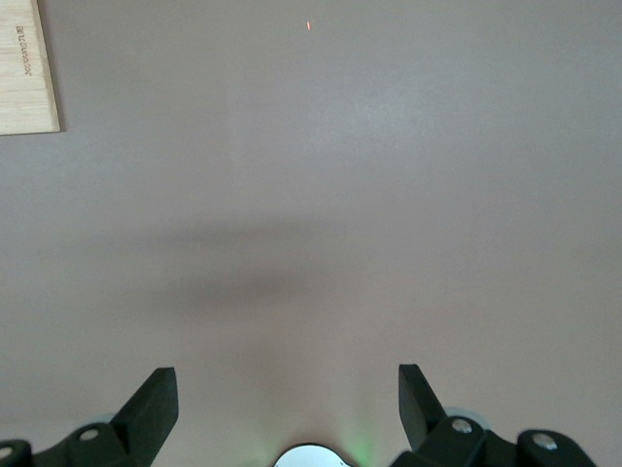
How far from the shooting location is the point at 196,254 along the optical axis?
0.656 metres

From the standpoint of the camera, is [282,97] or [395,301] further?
[395,301]

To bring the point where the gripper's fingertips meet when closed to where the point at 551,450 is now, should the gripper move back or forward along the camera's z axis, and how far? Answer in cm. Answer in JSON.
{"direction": "back", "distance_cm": 7.3}

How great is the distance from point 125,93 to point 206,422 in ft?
2.001

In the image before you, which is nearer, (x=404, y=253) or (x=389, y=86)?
(x=389, y=86)

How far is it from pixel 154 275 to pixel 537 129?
0.694 metres

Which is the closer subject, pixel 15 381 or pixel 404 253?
pixel 404 253

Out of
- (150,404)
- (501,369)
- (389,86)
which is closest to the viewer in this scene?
(150,404)

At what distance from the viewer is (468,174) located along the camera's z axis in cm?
62.1

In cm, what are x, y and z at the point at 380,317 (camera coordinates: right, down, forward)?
(12.0, 14.8, 67.3)

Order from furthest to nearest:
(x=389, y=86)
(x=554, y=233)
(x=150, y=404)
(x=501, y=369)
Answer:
(x=501, y=369), (x=554, y=233), (x=389, y=86), (x=150, y=404)

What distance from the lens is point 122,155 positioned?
623 millimetres

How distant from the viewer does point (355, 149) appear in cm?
61.6

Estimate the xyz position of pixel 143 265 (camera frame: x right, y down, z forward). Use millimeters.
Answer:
(-300, 53, 661)

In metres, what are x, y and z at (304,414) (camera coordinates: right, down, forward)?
(-0.017, 0.343, 0.714)

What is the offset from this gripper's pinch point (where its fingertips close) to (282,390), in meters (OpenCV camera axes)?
(-0.048, 0.233, 0.541)

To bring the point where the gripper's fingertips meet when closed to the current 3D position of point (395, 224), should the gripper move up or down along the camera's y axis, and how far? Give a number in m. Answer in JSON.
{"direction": "up", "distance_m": 0.078}

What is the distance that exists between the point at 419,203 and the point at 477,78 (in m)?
0.216

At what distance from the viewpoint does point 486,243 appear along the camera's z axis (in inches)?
25.32

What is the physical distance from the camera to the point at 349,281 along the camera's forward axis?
0.661 metres

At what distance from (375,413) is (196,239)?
46.3cm

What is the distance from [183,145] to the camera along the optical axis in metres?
0.619

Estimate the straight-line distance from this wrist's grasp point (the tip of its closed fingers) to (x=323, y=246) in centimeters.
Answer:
48.8

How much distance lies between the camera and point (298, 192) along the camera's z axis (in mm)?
631

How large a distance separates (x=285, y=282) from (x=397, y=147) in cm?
29.8

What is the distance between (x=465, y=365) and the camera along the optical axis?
68.8 centimetres

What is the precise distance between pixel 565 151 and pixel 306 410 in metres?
0.642
